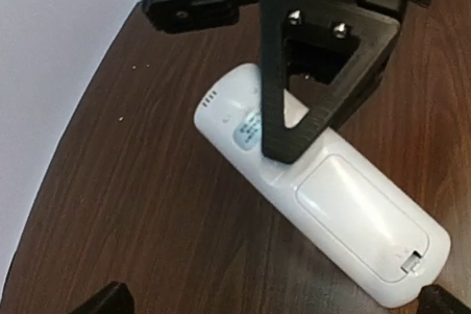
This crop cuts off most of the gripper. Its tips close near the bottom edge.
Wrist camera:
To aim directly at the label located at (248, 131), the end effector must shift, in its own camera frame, up.
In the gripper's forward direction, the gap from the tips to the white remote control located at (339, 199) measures 5.7cm.
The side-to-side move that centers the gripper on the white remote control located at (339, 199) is 2.8cm right.
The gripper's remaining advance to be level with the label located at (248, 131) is 8.1cm.
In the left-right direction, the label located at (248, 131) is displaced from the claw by 1.2cm left.
